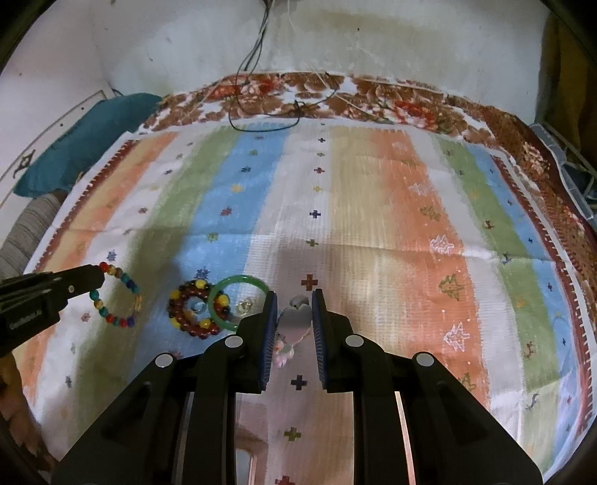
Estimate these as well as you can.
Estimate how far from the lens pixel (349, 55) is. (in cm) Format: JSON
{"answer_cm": 60.3}
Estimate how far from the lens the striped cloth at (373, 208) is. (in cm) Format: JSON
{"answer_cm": 33.8}
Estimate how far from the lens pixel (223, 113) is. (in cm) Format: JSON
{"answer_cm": 61.4}
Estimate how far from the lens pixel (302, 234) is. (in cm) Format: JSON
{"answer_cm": 31.1}
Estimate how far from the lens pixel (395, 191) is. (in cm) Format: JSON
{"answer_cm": 36.4}
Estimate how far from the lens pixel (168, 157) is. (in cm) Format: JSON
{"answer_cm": 47.8}
